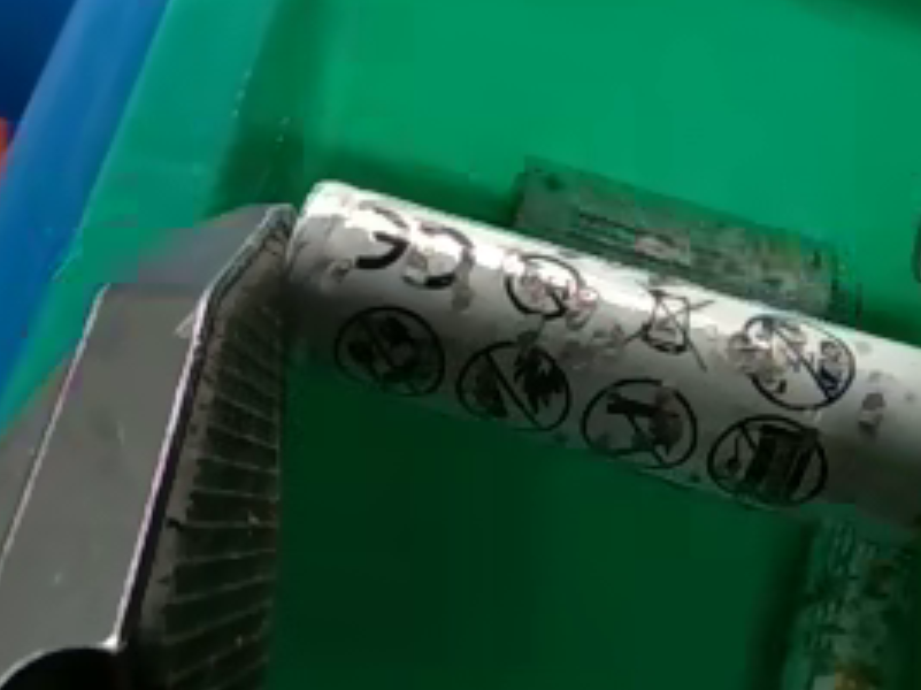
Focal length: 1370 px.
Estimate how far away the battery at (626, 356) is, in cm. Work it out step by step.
Real size ≈ 1.4 cm
Opposite edges: (599, 455), (651, 272)
Apparent size = sqrt((651 - 599)^2 + (455 - 272)^2) = 190 px
Depth = focal length * real size / apparent size = 1370 * 1.4 / 190 = 10.1 cm
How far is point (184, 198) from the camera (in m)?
0.123
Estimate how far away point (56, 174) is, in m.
0.126
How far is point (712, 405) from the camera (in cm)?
9.4
